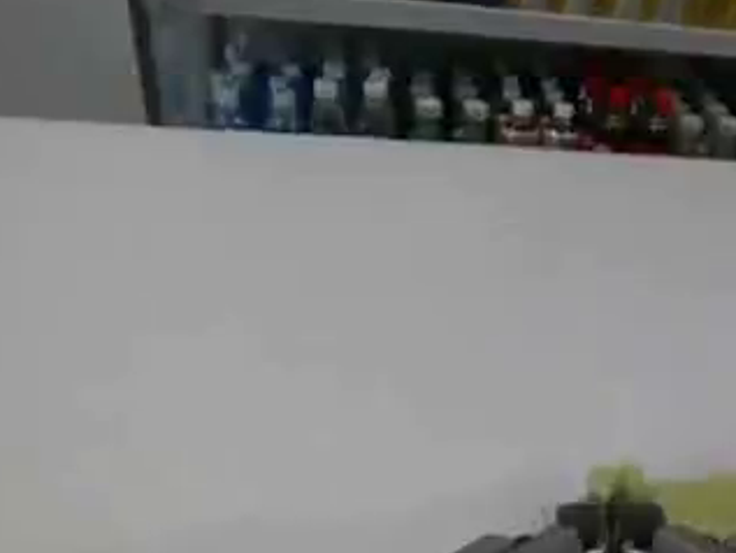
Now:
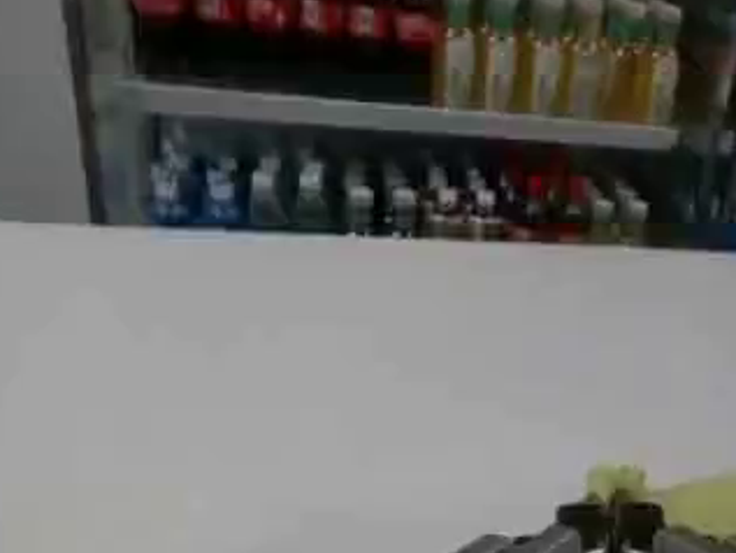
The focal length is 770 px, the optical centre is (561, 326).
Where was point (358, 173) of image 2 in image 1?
[426, 81]
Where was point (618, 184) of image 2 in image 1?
[708, 98]
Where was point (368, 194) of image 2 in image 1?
[436, 104]
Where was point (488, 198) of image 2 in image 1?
[566, 111]
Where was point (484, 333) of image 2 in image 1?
[554, 260]
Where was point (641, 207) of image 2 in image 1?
[733, 125]
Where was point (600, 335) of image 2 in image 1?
[697, 267]
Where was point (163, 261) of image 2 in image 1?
[183, 165]
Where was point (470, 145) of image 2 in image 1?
[547, 53]
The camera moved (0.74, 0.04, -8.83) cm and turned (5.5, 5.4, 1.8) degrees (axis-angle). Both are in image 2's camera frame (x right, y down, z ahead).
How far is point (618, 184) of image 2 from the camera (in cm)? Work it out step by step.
In image 1: (708, 98)
Lens distortion: small
Without the rotation = (708, 98) rotated by (-5.5, -5.4, -1.8) degrees = (626, 176)
Disparity in x = 626 − 618 = 8 px, too small to triangulate
Depth by eye ≈ 150.0 cm
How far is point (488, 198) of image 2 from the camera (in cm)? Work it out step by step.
In image 1: (566, 111)
Lens distortion: small
Without the rotation = (566, 111) rotated by (-5.5, -5.4, -1.8) degrees = (488, 189)
Disparity in y = 189 − 198 = -9 px, too small to triangulate
Depth by eye ≈ 133.0 cm
